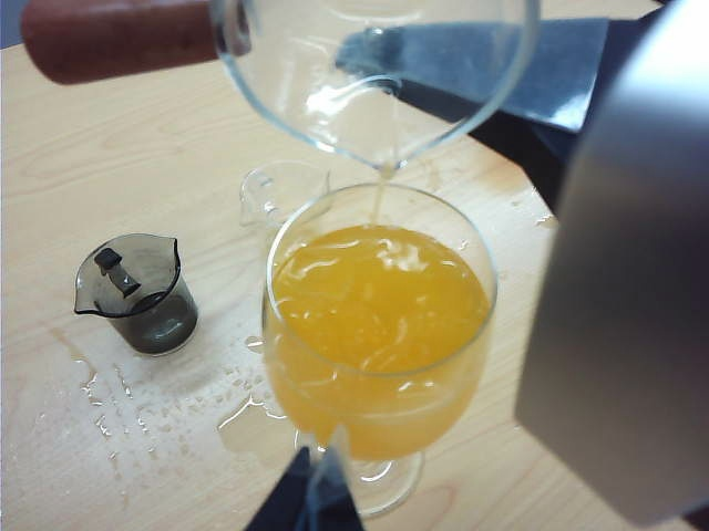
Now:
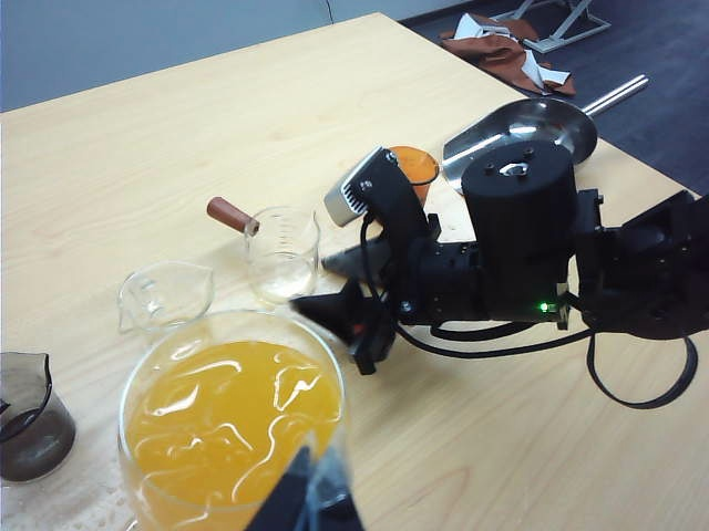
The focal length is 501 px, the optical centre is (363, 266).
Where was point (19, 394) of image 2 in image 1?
[149, 275]
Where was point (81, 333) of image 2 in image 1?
[202, 227]
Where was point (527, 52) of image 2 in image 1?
out of view
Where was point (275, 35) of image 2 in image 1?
out of view
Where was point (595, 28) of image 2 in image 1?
out of view
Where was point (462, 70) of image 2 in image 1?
out of view
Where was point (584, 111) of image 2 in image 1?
out of view
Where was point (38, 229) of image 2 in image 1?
[163, 126]
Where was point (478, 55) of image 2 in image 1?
out of view
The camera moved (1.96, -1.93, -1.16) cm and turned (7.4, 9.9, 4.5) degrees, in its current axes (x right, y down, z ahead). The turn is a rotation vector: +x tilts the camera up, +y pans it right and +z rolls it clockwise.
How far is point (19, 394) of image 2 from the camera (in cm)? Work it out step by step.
Same point in image 1: (149, 275)
Lens distortion: small
With the camera's turn undone = (149, 275) rotated by (-7.4, -9.9, -4.5) degrees = (38, 367)
Disparity in y = 367 − 394 = -27 px
Pixels from centre = 367 − 266 = 101 px
Depth = (focal length × move down − pixels from centre × move ahead) / disparity = (501 × (-1.93) − 101 × (-1.16)) / (-27) = (-966.93 − (-117.16)) / (-27) = -849.77 / (-27) = 31.5 cm
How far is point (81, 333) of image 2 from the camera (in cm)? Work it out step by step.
Same point in image 1: (202, 227)
Lens distortion: small
With the camera's turn undone = (202, 227) rotated by (-7.4, -9.9, -4.5) degrees = (100, 309)
Disparity in y = 309 − 333 = -24 px
Pixels from centre = 309 − 266 = 43 px
Depth = (focal length × move down − pixels from centre × move ahead) / disparity = (501 × (-1.93) − 43 × (-1.16)) / (-24) = (-966.93 − (-49.88)) / (-24) = -917.05 / (-24) = 38.2 cm
